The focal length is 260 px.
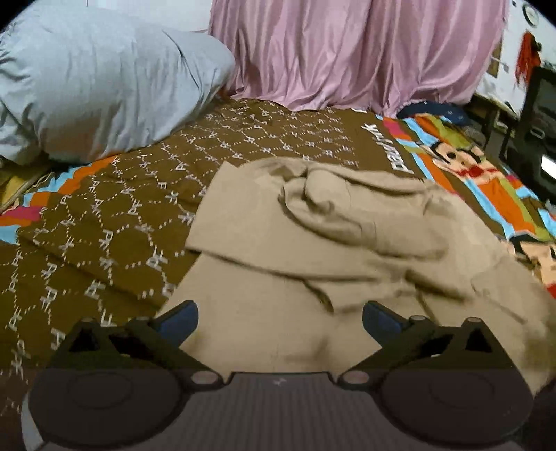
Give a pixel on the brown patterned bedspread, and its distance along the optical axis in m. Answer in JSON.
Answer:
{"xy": [104, 226], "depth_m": 0.342}

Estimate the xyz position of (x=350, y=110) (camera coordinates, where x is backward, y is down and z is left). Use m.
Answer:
(-1.079, -0.616, -0.329)

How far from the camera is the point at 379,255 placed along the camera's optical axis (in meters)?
0.324

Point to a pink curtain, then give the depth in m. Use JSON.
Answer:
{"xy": [348, 52], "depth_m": 0.991}

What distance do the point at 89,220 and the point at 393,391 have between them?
0.459 metres

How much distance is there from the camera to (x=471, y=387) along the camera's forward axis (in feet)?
0.146

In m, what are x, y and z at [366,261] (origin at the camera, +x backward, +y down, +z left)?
(-0.316, 0.026, -0.109)

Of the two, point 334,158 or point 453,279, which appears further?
point 334,158

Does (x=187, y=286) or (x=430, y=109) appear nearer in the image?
(x=187, y=286)

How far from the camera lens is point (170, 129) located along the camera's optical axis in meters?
0.659

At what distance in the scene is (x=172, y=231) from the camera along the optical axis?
35.1 centimetres

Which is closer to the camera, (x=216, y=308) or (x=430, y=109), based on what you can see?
(x=216, y=308)

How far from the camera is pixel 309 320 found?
9.63 inches

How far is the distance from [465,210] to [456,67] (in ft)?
4.584

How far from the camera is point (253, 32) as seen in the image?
3.181 ft

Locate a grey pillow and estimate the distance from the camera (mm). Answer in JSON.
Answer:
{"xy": [104, 87], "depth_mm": 429}

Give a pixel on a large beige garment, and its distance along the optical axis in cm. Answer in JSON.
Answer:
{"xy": [313, 243], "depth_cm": 35.4}

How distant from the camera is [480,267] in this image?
1.087 feet

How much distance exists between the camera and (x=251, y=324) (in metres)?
0.236

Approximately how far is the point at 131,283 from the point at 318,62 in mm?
1153

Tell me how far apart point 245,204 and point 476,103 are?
1.637 meters
